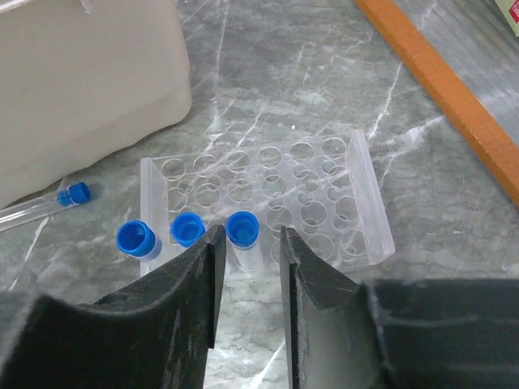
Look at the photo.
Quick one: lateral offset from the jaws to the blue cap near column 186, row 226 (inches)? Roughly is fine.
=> 1 inch left
